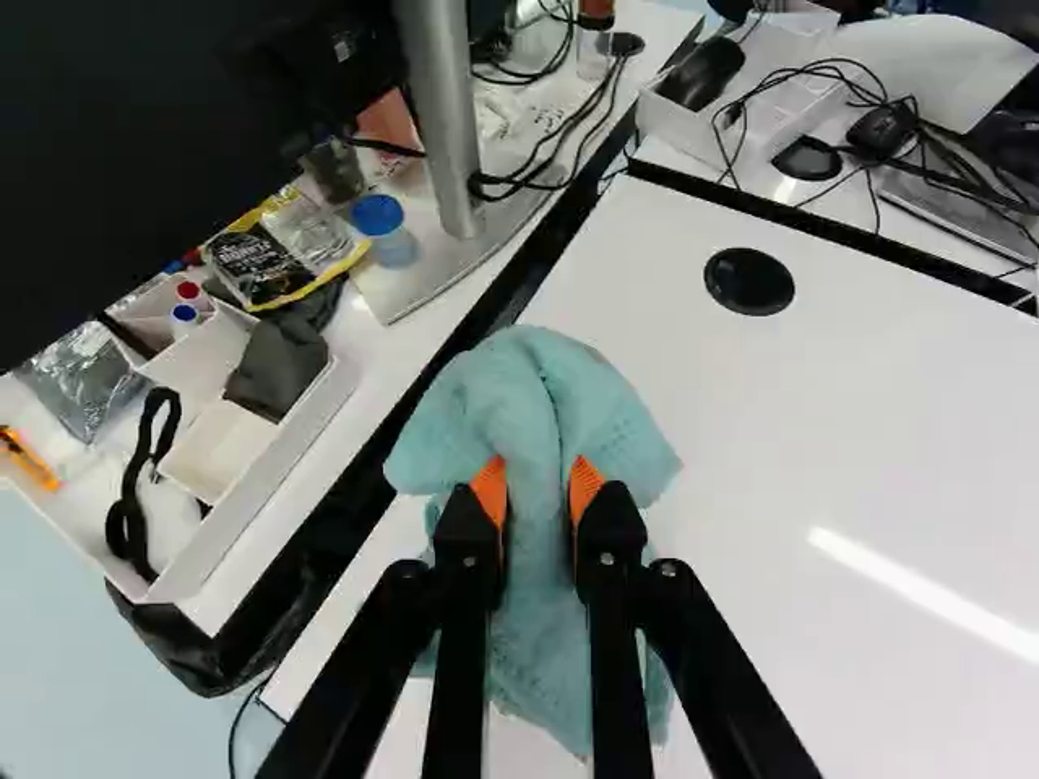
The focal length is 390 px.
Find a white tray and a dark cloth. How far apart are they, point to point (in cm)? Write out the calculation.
White tray: at (221, 544), depth ≈ 30.8 cm
Dark cloth: at (280, 362), depth ≈ 33.4 cm
Gap in the image plane ≈ 15.3 cm
Depth gap = 33.4 - 30.8 = 2.6 cm
Straight-line distance = √(gap in the image plane² + depth gap²) = √(15.3² + 2.6²) = 15.5 cm
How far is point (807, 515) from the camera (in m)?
0.29
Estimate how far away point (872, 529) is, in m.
0.28
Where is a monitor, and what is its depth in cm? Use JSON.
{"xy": [132, 146], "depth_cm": 23.0}
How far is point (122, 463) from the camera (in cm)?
35.4
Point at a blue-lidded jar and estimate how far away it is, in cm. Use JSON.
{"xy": [377, 224], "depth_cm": 42.4}
